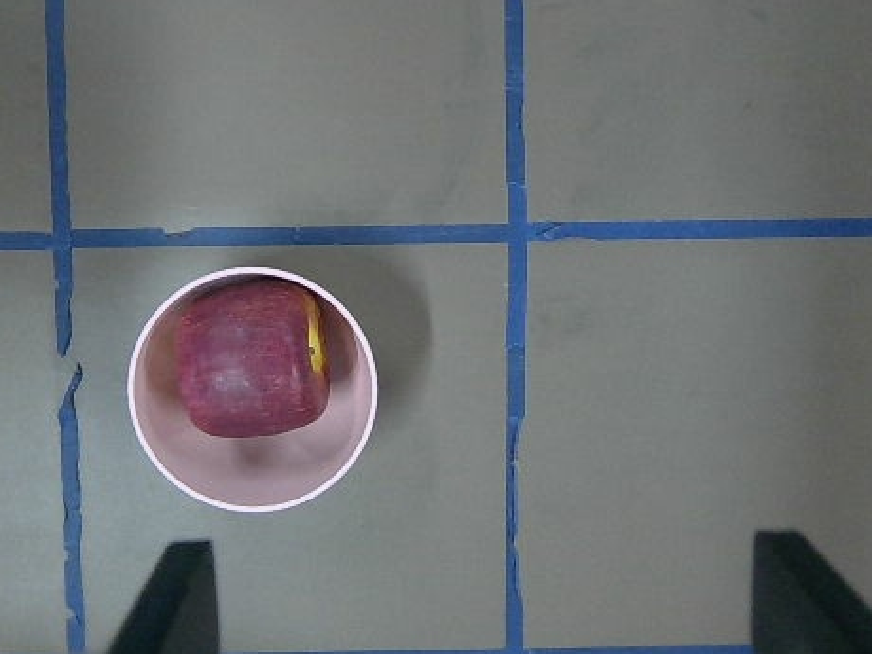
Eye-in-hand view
Prompt: how far is the bowl near (264, 472) in front of gripper along the direction its pointing
A rough figure will do. Tell me briefly.
Response: Roughly 281 mm.

Prompt: Is the apple at a distance of less than 100 mm from the tips of the gripper fingers? Reply YES or NO.
Response: NO

Prompt: Compared with the jaws, is the bowl near (264, 472) on the left or the right? Tell me briefly.
Response: Left for the bowl near (264, 472).

